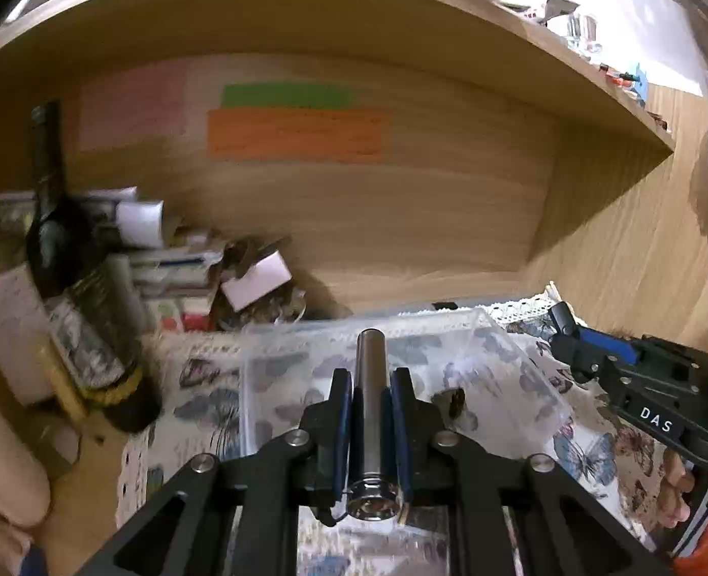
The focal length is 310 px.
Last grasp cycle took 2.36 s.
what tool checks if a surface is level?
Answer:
A spirit level.
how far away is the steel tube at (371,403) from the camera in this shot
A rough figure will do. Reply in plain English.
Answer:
Relative to the camera, the steel tube at (371,403) sits at a depth of 0.11 meters.
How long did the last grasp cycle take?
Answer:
The last grasp cycle took 2.36 s.
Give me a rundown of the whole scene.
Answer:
A black gripper holds a shiny metal cylinder over a clear plastic bin on a butterfly-print cloth. A dark bottle and a pile of papers and odds and ends sit on the left, with a wooden panel and curved shelf behind. On the right, a hand is next to another black device marked DAS.
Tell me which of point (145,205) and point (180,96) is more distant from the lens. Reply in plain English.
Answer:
Of point (145,205) and point (180,96), the more remote from the camera is point (180,96).
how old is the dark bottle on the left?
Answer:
Can't tell from a photo.
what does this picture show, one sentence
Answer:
It shows a wooden desk area seen from a gripper that is holding a metallic cylinder above a see-through container.
